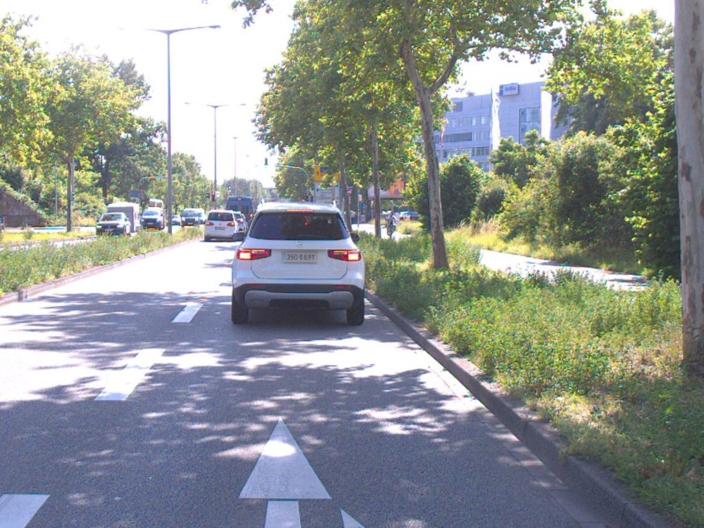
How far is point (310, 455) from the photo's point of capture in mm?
6681

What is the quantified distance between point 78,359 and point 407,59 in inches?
605

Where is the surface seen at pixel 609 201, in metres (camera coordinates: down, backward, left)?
(-1.82, -32.13, -7.78)

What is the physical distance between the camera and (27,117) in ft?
161

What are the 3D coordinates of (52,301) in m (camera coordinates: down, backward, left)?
(0.61, -17.67, 5.13)

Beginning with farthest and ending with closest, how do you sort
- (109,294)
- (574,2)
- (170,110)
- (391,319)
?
(170,110)
(574,2)
(109,294)
(391,319)

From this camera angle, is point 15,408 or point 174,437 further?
point 15,408

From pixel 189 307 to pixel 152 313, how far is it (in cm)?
120

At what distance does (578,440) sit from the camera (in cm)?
647

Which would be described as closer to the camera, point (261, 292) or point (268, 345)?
point (268, 345)

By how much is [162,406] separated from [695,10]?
5.66 meters

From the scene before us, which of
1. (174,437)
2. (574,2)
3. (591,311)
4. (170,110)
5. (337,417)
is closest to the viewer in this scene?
(174,437)

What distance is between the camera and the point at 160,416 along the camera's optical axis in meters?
7.82

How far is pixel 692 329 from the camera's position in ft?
32.1

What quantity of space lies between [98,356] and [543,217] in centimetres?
3400

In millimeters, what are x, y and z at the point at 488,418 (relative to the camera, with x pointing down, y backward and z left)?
(1102, -7991, -1026)

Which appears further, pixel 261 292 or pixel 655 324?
pixel 261 292

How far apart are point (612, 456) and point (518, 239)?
135 ft

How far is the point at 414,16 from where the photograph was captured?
2328 cm

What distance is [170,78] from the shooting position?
51.0m

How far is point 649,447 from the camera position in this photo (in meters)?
6.19

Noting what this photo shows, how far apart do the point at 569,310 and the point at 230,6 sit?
567 inches

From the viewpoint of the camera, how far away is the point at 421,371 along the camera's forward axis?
10.2 meters
